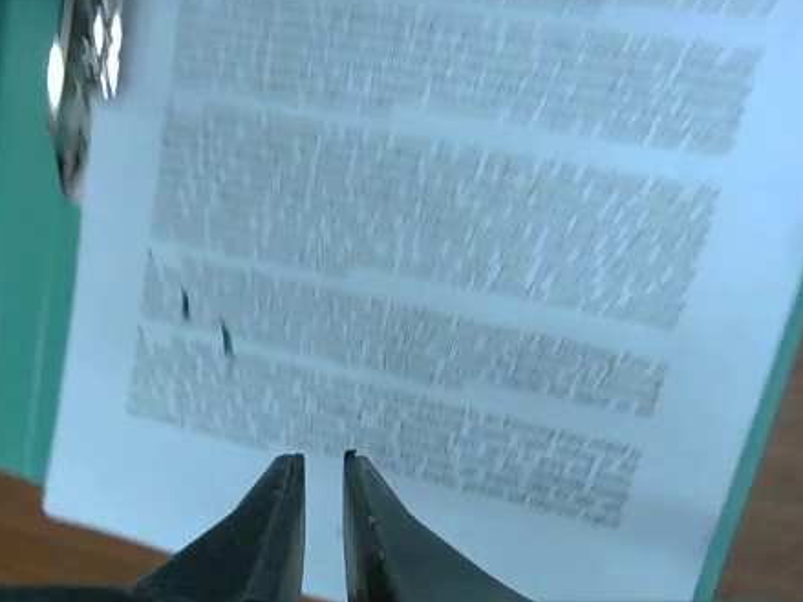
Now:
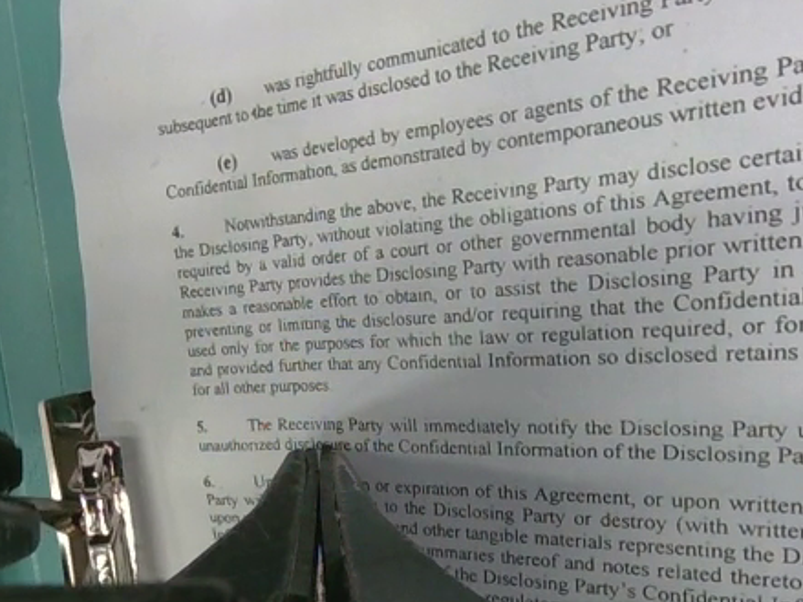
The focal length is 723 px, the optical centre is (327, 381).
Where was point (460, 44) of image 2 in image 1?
out of view
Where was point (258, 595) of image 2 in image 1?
on the gripper
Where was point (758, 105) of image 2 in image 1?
out of view
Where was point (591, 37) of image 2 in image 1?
out of view
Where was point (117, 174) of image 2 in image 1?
out of view
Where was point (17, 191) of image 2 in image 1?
out of view
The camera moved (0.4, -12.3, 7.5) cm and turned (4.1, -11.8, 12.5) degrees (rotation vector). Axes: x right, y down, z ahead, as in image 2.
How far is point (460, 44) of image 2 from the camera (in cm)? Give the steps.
Same point in image 1: out of view, so can't triangulate
Depth by eye ≈ 12.6 cm
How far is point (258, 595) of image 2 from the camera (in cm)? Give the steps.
Same point in image 1: it moves with the camera, so can't triangulate
Depth by eye ≈ 7.7 cm
